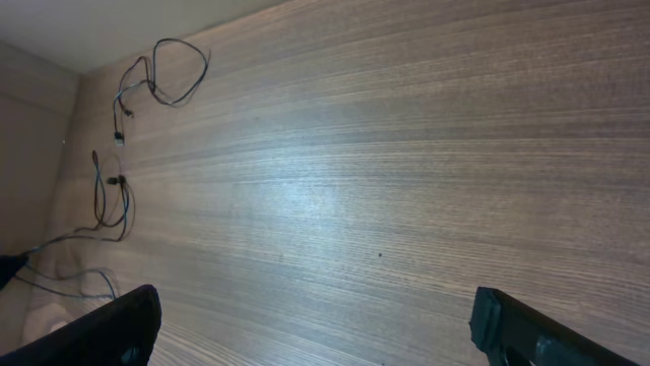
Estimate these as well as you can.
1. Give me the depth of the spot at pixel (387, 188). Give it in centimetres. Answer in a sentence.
In this image, the depth of the spot at pixel (387, 188) is roughly 36.1 centimetres.
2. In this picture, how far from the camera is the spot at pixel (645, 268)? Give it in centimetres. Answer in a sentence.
Measured from the camera, the spot at pixel (645, 268) is 24.5 centimetres away.
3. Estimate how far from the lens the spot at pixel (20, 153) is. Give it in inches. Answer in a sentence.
The distance between the lens and the spot at pixel (20, 153) is 29.7 inches.
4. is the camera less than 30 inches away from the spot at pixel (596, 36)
yes
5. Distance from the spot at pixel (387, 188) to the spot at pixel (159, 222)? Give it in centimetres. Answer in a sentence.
A string stretched from the spot at pixel (159, 222) to the spot at pixel (387, 188) would measure 40.3 centimetres.
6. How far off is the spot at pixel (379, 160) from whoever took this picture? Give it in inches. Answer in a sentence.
The range from the camera to the spot at pixel (379, 160) is 14.7 inches.
